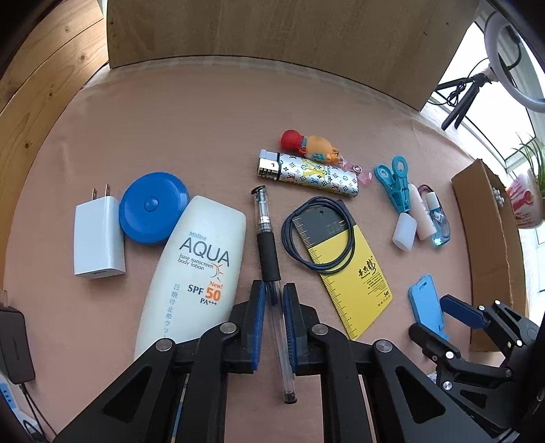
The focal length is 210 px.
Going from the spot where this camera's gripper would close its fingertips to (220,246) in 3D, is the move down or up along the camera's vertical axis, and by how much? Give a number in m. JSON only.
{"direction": "up", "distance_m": 0.027}

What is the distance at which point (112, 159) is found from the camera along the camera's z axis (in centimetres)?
13.0

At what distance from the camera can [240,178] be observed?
148 millimetres

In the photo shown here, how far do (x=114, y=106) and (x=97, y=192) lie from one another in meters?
0.114

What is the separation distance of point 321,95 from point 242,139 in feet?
0.425

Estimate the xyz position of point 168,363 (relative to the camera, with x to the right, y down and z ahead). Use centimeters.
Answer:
(-3.6, 4.5, 5.5)

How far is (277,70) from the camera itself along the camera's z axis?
0.699ft

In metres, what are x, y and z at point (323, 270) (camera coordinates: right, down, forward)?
(0.033, 0.026, 0.136)

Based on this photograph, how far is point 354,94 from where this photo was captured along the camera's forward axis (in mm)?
232

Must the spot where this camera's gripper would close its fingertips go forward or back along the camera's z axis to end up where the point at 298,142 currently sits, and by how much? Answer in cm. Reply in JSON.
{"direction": "forward", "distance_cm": 2.4}

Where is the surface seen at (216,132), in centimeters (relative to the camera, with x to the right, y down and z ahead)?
(-4.8, -8.4, 15.8)

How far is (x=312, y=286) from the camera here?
134mm

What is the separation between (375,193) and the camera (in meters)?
0.173

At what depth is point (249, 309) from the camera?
9.2 centimetres

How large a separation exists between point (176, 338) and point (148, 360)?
29mm

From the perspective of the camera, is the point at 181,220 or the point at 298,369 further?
the point at 181,220

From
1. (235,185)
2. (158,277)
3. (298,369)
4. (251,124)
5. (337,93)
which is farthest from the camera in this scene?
(337,93)

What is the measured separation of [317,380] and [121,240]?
0.517ft

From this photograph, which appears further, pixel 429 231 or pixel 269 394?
pixel 429 231

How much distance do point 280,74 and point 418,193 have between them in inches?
8.38

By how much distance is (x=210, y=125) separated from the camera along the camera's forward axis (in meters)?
0.159

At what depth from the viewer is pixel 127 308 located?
0.338 ft

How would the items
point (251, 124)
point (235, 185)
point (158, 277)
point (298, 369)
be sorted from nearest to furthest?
1. point (298, 369)
2. point (158, 277)
3. point (235, 185)
4. point (251, 124)

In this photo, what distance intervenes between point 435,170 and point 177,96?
13.12 inches

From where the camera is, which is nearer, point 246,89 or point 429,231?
point 429,231

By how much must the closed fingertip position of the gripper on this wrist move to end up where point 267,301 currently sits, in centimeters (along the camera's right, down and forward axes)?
(-0.3, 0.8, -0.6)

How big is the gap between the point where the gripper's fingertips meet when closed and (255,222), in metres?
0.044
